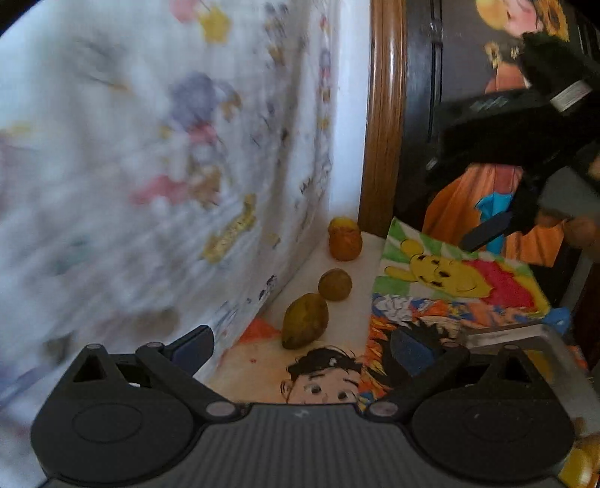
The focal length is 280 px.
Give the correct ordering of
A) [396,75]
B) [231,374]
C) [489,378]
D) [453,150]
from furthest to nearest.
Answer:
[396,75] → [231,374] → [453,150] → [489,378]

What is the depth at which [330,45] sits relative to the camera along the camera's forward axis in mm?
319

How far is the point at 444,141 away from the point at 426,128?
66.5cm

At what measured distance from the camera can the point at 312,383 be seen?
270 millimetres

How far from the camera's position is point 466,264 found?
1.691 ft

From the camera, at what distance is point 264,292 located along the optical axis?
302 mm

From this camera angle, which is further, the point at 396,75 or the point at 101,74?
the point at 396,75

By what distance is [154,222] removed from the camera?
126mm

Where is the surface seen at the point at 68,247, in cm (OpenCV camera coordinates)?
(-9.2, -0.5, 8.1)

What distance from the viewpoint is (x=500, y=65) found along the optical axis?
1.642ft

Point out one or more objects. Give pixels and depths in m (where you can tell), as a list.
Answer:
- oval olive-brown fruit (305,326): 0.301 m
- cartoon mat (461,278): 0.473 m
- orange fruit (345,243): 0.497 m
- printed white curtain (158,180): 0.121 m
- clear tray (525,334)
- small round brown fruit (335,284): 0.396 m

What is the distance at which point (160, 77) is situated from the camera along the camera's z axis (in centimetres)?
10.0

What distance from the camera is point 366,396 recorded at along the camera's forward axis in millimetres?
253

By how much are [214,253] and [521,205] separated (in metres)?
0.23

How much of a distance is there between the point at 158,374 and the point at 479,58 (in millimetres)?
930

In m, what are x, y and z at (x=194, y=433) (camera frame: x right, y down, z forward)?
(-0.024, 0.038, 0.049)

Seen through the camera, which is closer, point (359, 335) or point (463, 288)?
point (359, 335)

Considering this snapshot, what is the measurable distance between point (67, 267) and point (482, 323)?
45.0 centimetres
